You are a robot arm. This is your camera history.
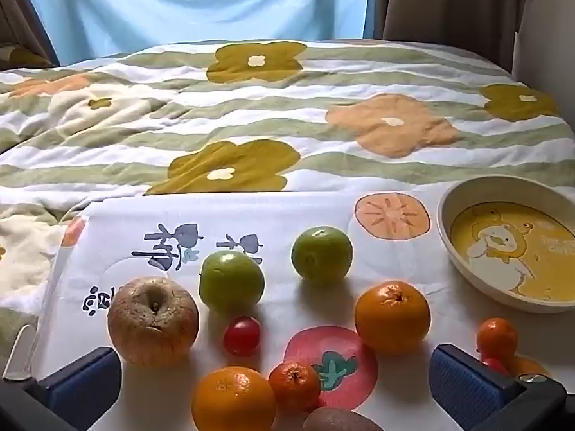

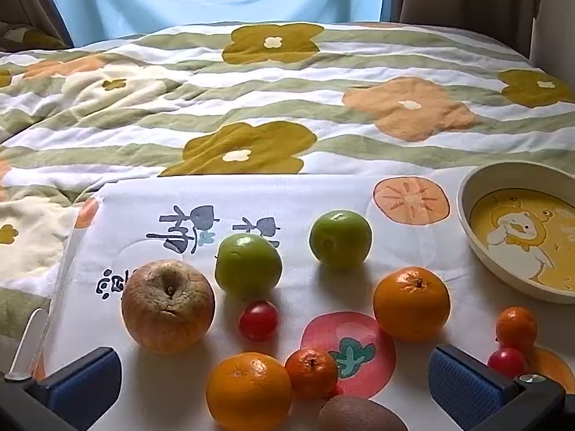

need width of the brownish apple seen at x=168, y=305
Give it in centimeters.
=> Approx. 6.9cm
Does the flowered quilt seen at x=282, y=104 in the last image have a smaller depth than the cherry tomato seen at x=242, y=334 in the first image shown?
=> No
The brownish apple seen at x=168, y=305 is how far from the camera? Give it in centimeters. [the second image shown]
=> Approx. 32.8cm
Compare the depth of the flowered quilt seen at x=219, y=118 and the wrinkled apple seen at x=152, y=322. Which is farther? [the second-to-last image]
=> The flowered quilt
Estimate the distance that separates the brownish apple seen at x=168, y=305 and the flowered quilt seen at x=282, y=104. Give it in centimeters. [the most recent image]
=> Approx. 74.0cm
